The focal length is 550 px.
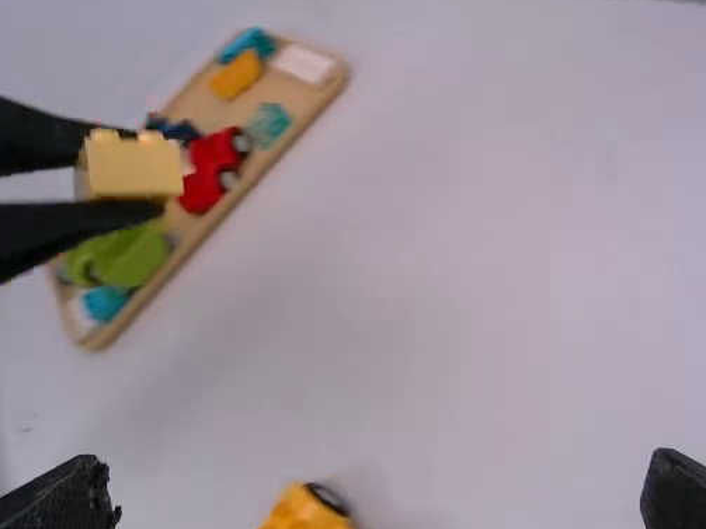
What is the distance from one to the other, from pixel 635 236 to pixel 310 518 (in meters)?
0.229

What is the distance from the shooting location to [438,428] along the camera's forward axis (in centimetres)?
29.8

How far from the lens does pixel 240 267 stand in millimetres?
467

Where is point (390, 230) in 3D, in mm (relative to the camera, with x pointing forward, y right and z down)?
(397, 28, -24)

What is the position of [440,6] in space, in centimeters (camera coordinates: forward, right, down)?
(52.0, 8.2, -24.2)

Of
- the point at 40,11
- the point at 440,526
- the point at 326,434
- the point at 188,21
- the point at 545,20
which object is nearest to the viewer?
the point at 440,526

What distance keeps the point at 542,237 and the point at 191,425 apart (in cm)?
27.7

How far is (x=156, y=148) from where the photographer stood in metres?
0.218

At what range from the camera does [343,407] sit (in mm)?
338

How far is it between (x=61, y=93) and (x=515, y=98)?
0.623 meters

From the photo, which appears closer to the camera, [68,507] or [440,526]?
[68,507]

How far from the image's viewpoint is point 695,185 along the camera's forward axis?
29.2 cm

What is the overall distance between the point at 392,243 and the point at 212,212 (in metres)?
0.200

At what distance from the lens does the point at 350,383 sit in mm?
345

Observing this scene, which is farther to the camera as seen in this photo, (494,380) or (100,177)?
(494,380)

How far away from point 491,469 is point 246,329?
0.221m

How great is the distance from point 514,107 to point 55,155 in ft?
0.989

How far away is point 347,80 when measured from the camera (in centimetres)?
53.4

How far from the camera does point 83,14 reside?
28.51 inches

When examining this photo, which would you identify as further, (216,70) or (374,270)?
(216,70)

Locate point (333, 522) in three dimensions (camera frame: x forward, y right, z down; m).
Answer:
(0.277, -0.010, 0.132)

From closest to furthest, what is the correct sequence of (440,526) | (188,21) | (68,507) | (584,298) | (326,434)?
(68,507), (440,526), (584,298), (326,434), (188,21)

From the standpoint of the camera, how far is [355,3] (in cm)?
61.0
